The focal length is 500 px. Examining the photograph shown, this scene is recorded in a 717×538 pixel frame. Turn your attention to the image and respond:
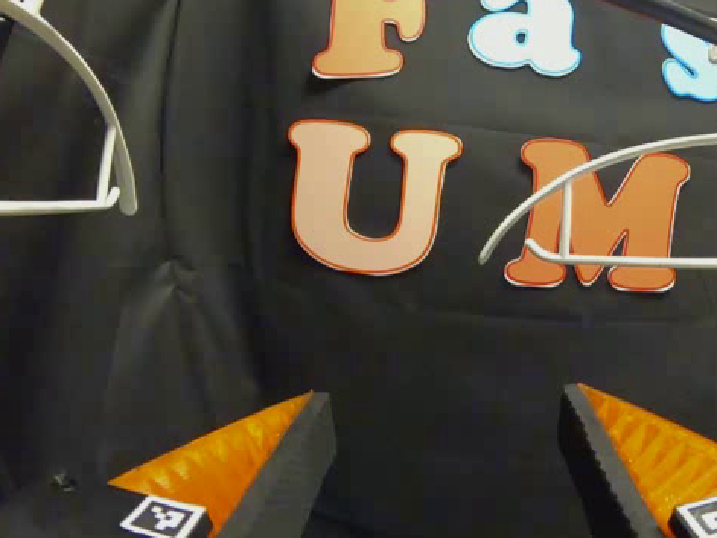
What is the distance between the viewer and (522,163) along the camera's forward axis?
2.646ft

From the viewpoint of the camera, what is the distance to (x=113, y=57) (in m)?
0.709

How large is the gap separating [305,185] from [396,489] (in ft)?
2.395

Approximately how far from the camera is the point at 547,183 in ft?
2.627

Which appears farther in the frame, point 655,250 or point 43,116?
point 655,250

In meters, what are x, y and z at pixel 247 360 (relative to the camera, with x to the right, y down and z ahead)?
(-0.230, 0.218, 0.974)

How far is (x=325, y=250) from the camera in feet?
2.974

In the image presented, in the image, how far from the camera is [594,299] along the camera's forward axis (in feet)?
2.624

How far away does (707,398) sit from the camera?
2.452 ft

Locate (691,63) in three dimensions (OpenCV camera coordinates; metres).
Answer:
(0.677, -0.455, 0.737)

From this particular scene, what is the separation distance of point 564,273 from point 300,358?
0.531m

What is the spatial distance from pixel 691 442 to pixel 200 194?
925mm

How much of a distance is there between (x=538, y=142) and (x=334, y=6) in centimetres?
52.5

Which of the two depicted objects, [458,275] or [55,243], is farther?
[458,275]

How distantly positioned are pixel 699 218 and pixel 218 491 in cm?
92.7

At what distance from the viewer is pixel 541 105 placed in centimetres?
81.1

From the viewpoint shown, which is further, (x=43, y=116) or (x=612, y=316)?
(x=612, y=316)

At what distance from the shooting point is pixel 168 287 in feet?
2.909

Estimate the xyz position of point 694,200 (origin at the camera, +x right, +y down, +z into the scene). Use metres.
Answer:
(0.616, -0.119, 0.736)

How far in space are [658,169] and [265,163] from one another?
29.35 inches

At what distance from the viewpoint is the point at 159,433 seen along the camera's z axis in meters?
0.817
